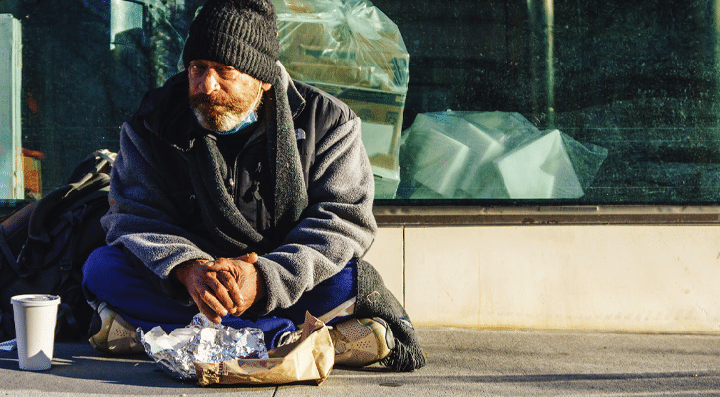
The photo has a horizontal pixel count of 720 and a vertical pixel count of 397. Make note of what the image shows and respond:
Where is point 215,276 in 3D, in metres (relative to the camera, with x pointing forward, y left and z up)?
(5.10, 0.49, -0.26)

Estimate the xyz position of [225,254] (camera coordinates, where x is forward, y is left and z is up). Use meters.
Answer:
(6.02, 0.53, -0.22)

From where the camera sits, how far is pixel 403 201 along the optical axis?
8430mm

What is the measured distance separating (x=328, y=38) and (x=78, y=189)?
1.80 metres

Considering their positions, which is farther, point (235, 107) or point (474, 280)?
point (474, 280)

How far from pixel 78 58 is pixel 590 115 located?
9.46 feet

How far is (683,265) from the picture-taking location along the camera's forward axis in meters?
8.13

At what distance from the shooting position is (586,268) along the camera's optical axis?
8125mm

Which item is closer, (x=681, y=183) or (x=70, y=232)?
(x=70, y=232)

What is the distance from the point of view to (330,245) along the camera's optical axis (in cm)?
573

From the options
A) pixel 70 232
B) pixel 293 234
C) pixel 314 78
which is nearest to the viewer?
pixel 293 234

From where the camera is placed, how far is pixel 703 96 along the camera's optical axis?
8500 mm

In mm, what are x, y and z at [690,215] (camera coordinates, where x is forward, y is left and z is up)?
(8250, -1793, -94)

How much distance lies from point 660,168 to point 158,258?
12.7 ft

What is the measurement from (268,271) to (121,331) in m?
1.03

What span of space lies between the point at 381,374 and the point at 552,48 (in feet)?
10.7

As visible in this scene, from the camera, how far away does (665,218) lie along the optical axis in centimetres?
827

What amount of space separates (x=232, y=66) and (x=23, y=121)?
300cm

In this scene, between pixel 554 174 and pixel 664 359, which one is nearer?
pixel 664 359

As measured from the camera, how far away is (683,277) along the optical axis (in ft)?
26.7

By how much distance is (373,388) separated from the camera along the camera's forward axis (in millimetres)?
5293

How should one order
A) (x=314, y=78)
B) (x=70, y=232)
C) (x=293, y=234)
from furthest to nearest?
1. (x=314, y=78)
2. (x=70, y=232)
3. (x=293, y=234)

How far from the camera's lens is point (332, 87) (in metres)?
8.38
